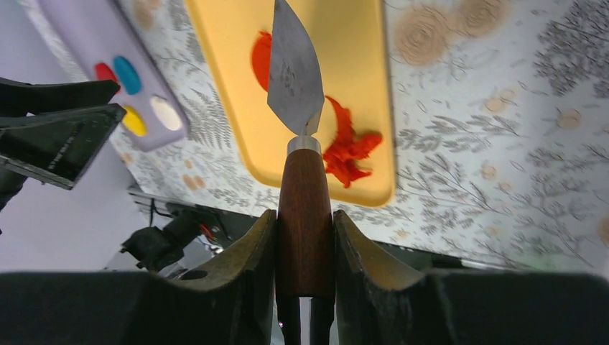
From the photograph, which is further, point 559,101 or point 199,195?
point 199,195

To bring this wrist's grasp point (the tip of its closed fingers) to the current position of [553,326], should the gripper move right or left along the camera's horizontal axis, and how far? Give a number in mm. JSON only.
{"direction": "right", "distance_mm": 25}

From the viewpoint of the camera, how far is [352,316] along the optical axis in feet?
0.233

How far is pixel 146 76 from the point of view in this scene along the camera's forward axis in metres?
0.479

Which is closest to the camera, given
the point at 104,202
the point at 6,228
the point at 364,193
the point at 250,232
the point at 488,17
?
the point at 250,232

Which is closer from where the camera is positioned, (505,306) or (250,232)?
(505,306)

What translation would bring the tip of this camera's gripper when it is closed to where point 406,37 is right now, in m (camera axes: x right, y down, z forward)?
(0.080, -0.129, 0.096)

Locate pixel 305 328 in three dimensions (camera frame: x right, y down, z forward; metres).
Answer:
(-0.001, 0.051, 0.104)

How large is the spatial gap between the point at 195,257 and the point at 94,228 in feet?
0.890

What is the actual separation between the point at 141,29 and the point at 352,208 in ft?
1.233

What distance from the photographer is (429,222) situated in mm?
336

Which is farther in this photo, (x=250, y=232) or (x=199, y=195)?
(x=199, y=195)

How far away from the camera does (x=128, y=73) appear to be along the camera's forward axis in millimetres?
493

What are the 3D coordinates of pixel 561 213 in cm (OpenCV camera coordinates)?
(21.1, 3.1, 25.4)

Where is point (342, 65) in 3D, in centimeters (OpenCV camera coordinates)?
(3.3, -10.2, 28.6)

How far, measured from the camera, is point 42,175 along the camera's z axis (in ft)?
0.869

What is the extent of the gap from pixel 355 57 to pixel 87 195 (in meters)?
0.807

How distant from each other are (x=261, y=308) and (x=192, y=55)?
1.297ft

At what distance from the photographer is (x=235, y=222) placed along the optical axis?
595mm

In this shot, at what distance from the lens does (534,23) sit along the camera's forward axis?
0.652 ft

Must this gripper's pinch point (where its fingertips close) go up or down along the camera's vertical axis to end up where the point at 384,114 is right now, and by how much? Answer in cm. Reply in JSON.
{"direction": "up", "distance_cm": 7.6}

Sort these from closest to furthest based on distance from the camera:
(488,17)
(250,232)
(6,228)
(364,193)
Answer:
(250,232)
(488,17)
(364,193)
(6,228)

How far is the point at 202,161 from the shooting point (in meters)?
0.534

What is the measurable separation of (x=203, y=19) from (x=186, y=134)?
0.672ft

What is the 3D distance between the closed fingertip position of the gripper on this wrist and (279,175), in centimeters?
28.7

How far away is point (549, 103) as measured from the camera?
0.717 ft

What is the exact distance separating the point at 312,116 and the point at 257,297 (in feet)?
0.483
